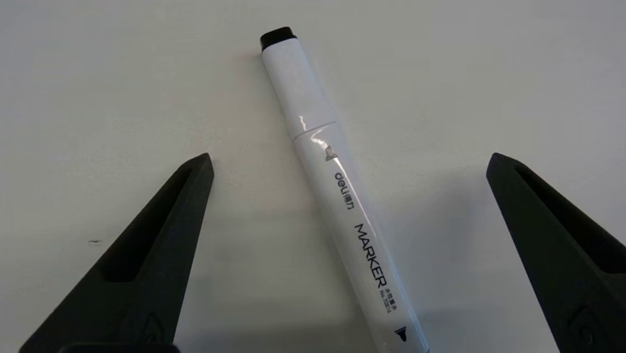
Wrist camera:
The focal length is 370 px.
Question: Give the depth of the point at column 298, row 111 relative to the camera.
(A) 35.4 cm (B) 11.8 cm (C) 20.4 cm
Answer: B

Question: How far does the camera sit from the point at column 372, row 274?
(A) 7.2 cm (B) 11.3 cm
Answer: B

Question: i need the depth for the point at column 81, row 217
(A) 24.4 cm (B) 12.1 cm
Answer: B

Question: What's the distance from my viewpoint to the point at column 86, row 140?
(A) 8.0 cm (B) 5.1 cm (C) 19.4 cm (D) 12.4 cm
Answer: D

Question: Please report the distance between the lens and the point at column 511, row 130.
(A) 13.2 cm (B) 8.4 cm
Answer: A

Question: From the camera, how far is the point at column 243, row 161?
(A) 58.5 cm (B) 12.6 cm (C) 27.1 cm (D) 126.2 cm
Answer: B

